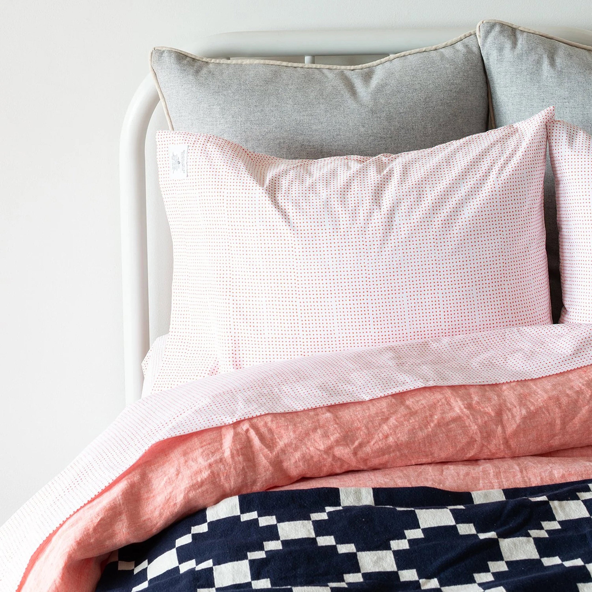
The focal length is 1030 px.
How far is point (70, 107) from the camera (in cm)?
228.8
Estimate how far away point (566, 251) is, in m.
1.90
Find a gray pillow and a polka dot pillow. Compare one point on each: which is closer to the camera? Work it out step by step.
Gray pillow: pixel (328, 100), depth ≈ 203.0 cm
Polka dot pillow: pixel (347, 247), depth ≈ 178.8 cm
Comparison: 178.8 < 203.0
Answer: polka dot pillow
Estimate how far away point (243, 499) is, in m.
1.46
